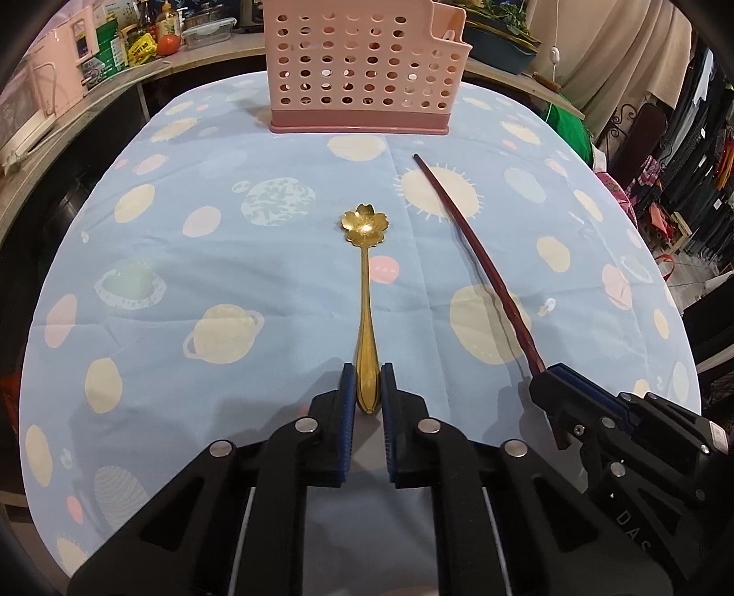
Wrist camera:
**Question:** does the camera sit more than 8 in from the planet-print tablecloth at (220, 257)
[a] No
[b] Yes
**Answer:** [a]

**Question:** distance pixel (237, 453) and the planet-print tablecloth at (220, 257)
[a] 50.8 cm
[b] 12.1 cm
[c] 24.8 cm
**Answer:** [b]

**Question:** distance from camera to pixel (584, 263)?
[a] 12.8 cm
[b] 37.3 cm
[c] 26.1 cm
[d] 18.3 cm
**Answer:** [d]

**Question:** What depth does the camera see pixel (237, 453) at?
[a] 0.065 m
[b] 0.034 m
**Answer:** [a]

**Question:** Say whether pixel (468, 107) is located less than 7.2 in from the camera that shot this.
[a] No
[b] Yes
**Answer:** [a]

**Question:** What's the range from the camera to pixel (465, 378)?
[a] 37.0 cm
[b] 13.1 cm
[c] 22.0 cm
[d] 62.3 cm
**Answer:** [b]

